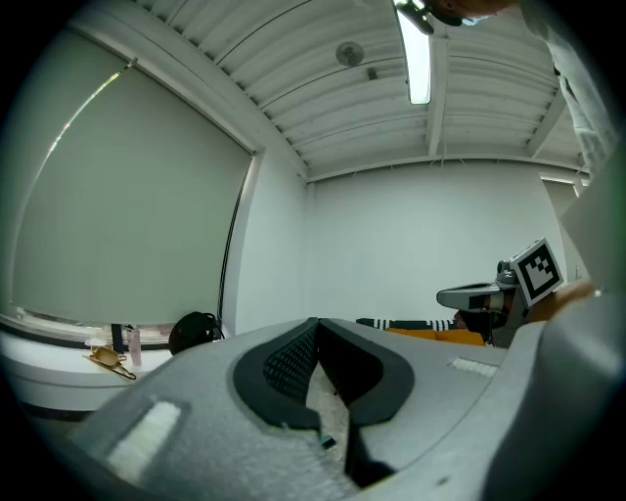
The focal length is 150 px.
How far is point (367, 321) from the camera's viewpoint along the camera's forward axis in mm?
1566

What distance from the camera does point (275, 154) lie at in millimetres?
1678

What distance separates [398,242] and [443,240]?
1.790ft

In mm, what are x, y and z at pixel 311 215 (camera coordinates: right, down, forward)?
(-47, -496, 2264)

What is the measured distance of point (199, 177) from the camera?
1.049 m

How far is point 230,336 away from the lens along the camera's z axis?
1128 mm

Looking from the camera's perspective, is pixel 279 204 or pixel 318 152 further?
pixel 318 152

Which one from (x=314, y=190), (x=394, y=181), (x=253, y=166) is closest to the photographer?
(x=253, y=166)

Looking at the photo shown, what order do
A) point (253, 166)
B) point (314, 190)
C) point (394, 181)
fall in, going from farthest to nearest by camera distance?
point (314, 190) → point (394, 181) → point (253, 166)

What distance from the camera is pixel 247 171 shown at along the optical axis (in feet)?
5.075

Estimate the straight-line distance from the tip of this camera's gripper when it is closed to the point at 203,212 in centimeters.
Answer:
146.8

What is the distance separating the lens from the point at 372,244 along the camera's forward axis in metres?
1.788

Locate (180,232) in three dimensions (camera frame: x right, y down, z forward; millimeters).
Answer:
(-1069, -122, 941)

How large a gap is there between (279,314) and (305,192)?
1879 mm

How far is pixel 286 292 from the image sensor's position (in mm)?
1773

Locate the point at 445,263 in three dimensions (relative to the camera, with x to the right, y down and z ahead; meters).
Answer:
(1.480, 0.182, 1.351)

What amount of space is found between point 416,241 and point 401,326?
989 millimetres

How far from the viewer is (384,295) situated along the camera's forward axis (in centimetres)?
159.2

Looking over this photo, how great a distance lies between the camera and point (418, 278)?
57.64 inches

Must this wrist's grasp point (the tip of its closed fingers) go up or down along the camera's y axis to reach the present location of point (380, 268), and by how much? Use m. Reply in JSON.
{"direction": "down", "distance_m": 0.198}

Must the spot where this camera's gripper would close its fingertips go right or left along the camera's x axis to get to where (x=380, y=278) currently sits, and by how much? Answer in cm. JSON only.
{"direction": "right", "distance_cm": 77.0}

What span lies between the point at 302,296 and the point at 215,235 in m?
1.383

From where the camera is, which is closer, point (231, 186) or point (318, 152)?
point (231, 186)

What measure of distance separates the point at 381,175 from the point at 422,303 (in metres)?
1.760

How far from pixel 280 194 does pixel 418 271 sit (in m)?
1.887

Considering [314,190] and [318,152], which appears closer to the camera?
[318,152]

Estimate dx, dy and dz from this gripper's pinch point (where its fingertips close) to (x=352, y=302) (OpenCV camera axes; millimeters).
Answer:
(462, 630, 1628)
